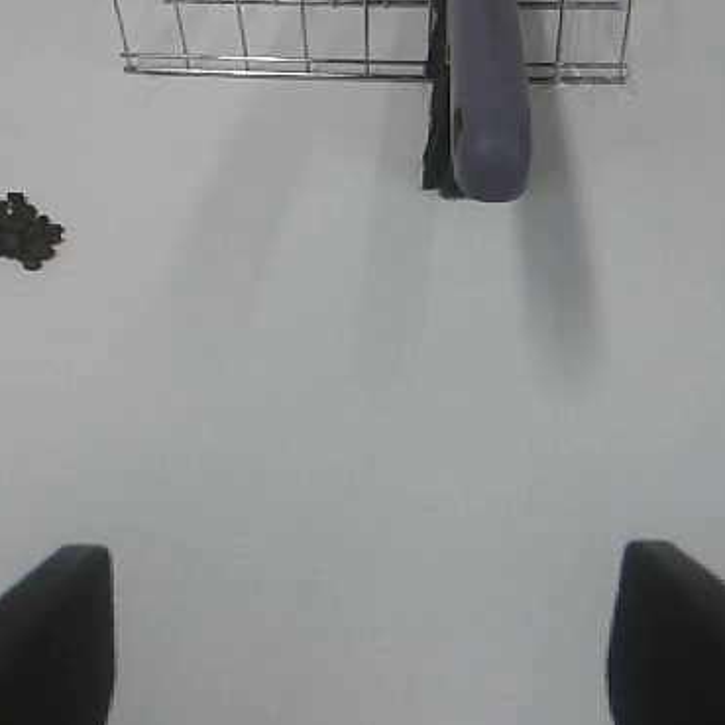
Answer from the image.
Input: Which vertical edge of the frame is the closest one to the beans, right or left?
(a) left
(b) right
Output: a
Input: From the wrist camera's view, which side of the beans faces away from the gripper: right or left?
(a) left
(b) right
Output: a
